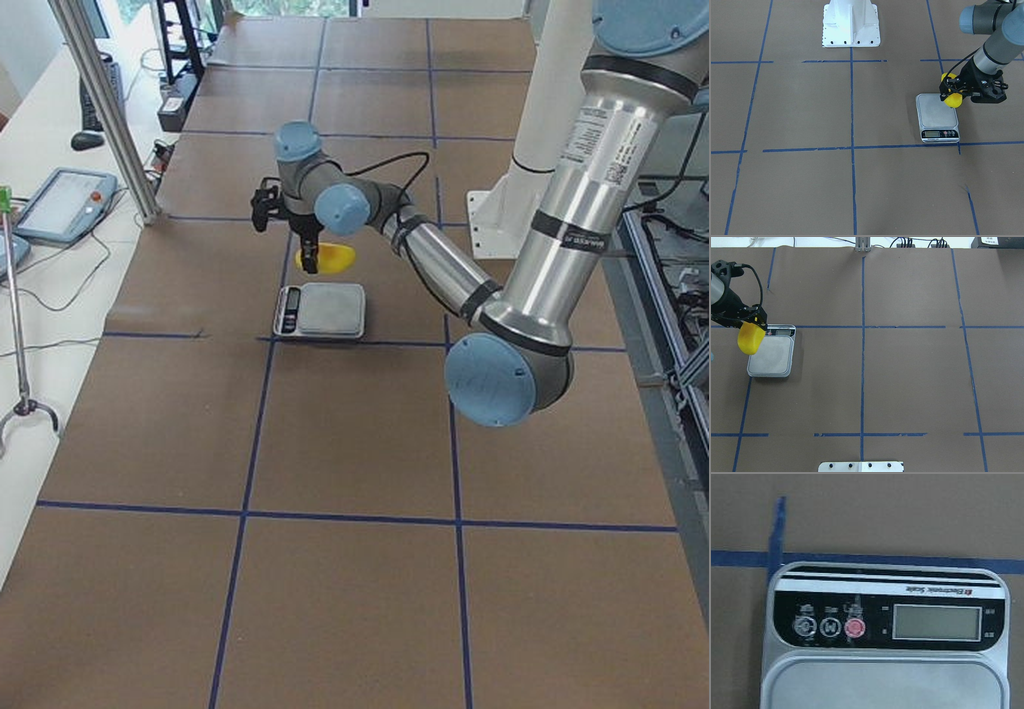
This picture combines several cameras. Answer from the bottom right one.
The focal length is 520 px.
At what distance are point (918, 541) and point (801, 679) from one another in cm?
11.7

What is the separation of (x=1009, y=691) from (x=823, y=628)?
0.134m

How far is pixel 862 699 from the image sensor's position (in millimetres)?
312

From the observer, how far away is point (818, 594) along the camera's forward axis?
1.037 ft

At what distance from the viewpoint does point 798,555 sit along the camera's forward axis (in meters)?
0.344

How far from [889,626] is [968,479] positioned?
116 mm

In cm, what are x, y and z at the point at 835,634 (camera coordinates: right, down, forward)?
(-1.9, 2.6, 31.6)

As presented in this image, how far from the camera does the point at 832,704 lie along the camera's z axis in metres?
0.311

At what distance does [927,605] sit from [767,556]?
109 millimetres

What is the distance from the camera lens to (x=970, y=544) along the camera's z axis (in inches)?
13.70

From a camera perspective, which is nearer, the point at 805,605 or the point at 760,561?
the point at 805,605

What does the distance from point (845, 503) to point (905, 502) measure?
0.039 m

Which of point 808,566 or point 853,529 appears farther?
point 853,529

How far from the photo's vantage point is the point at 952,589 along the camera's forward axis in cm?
31.9

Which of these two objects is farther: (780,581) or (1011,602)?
(1011,602)

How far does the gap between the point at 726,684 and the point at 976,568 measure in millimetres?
180

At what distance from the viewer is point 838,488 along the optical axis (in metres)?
0.345

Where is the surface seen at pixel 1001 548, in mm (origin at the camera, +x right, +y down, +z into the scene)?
(91, -29, 349)

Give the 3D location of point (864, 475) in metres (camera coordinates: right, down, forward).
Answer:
(-0.002, -0.077, 0.345)

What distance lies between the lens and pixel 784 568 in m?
0.318

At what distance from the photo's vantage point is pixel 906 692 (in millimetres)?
314
